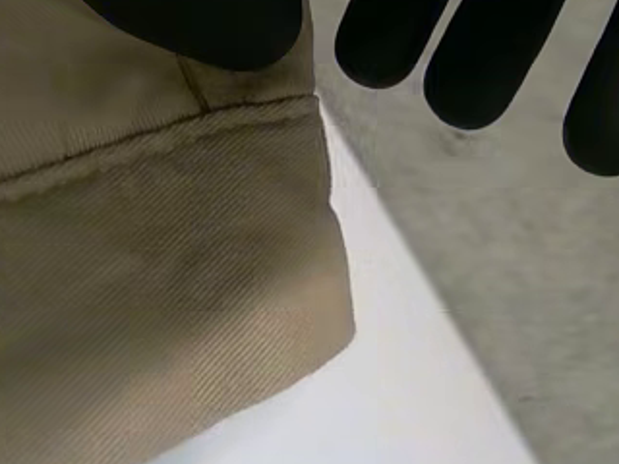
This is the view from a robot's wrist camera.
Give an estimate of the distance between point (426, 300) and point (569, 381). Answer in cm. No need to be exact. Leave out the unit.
12
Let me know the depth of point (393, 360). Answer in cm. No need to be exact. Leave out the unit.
44
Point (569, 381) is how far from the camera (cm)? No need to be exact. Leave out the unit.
54
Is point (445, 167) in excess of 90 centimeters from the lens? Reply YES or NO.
NO.
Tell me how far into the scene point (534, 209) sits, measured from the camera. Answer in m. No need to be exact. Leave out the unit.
0.53
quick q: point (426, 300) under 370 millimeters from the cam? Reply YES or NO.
NO.
